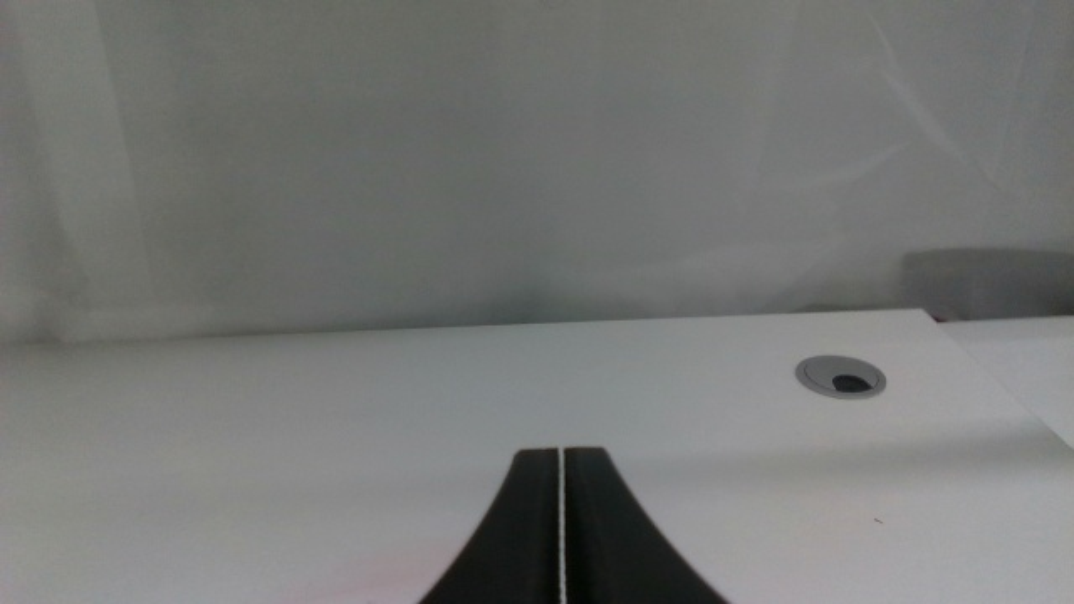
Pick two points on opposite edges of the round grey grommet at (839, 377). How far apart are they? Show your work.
Actual size ≈ 5.6 cm
Endpoints: (797, 377), (883, 377)
Size in pixels = 883 - 797 = 86 px
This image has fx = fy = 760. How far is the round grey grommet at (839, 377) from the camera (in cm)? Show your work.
Depth = focal length · actual size / size in pixels = 760 · 5.6 / 86 = 49.5 cm
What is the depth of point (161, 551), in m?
0.383
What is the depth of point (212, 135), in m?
0.534
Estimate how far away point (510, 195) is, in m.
0.575
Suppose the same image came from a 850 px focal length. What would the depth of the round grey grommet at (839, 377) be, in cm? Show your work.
Depth = focal length · actual size / size in pixels = 850 · 5.6 / 86 = 55.3 cm
